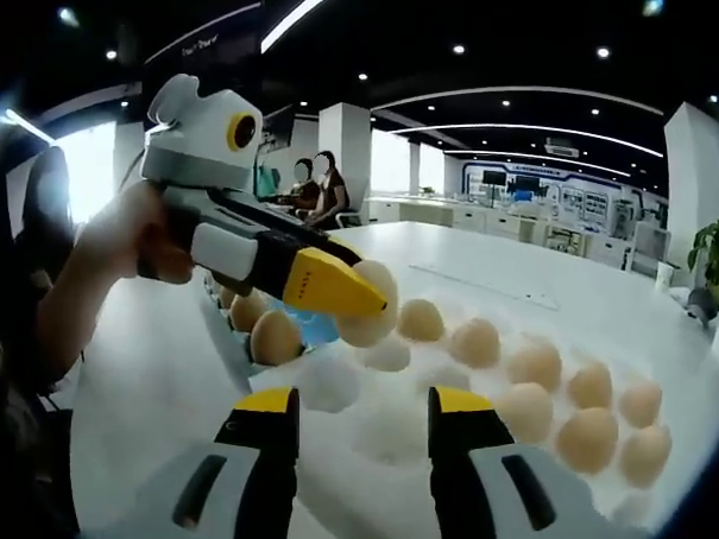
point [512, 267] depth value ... 0.50 meters.
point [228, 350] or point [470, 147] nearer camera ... Point [228, 350].
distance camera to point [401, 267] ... 0.48 meters.
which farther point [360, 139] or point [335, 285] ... Point [360, 139].
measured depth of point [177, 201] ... 0.10 meters.
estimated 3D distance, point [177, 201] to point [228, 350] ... 0.17 meters.
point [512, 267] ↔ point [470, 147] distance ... 6.47 meters.
